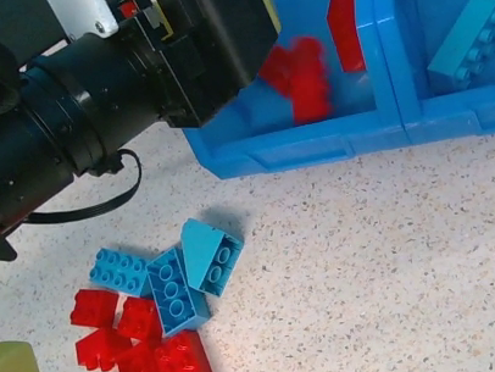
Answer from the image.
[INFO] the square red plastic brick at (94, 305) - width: 4 centimeters
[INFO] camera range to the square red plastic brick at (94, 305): 41 centimeters
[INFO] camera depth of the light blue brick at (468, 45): 32 centimeters
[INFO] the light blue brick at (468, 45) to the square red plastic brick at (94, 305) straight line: 36 centimeters
